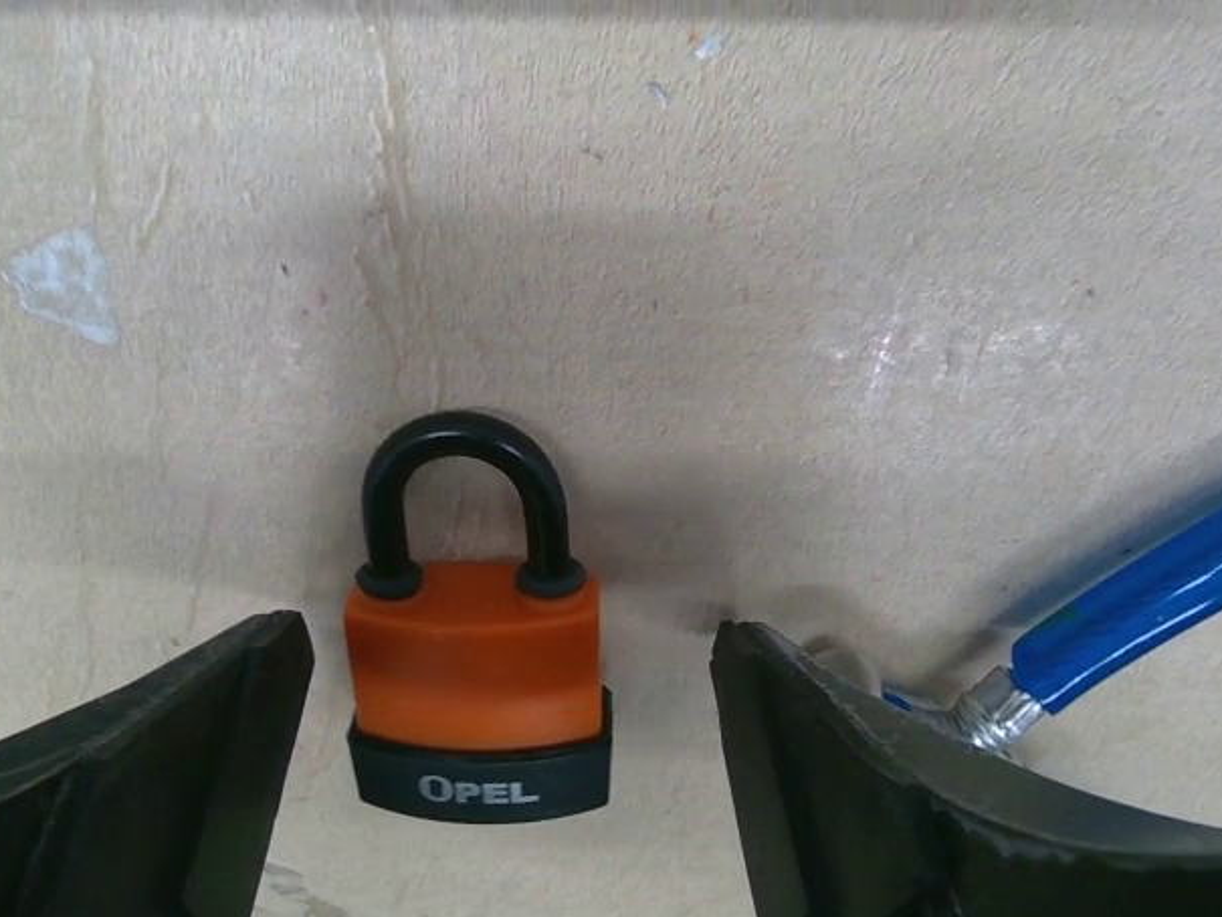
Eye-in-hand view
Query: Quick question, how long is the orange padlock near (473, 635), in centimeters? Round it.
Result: I make the orange padlock near (473, 635) about 7 cm.
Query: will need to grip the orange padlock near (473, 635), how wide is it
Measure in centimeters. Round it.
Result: Close to 4 cm.
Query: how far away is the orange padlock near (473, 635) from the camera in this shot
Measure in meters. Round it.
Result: Somewhere near 0.14 m.
